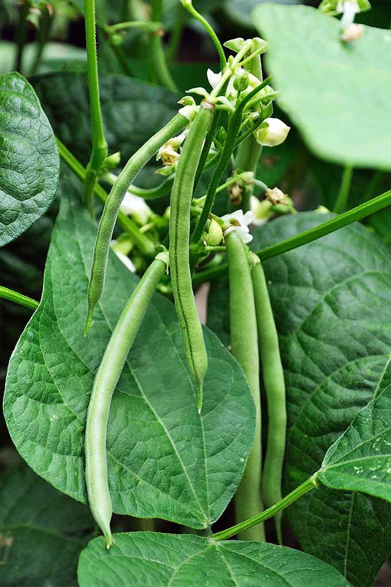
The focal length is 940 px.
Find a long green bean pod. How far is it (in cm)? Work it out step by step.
Pixel: (250, 373)
Edges: (232, 228), (258, 540)
Size in pixels = sqrt((258 - 232)^2 + (540 - 228)^2) = 313 px
Physical size ≈ 12.9 cm
Depth = focal length * physical size / size in pixels = 940 * 12.9 / 313 = 38.7 cm
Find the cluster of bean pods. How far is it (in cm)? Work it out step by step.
Pixel: (183, 267)
Edges: (242, 534), (246, 45)
Size in pixels = sqrt((246 - 242)^2 + (534 - 45)^2) = 489 px
Physical size ≈ 18.1 cm
Depth = focal length * physical size / size in pixels = 940 * 18.1 / 489 = 34.8 cm
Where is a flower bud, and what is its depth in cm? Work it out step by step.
Pixel: (272, 133)
Edges: (257, 139), (290, 126)
Size in pixels = sqrt((290 - 257)^2 + (139 - 126)^2) = 35 px
Physical size ≈ 1.4 cm
Depth = focal length * physical size / size in pixels = 940 * 1.4 / 35 = 37.6 cm
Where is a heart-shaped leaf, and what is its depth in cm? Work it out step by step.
Pixel: (142, 395)
Edges: (46, 264), (217, 515)
Size in pixels = sqrt((217 - 46)^2 + (515 - 264)^2) = 304 px
Physical size ≈ 11.8 cm
Depth = focal length * physical size / size in pixels = 940 * 11.8 / 304 = 36.5 cm
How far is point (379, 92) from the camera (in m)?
0.28
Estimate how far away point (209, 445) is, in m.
0.38
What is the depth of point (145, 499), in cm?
35.5
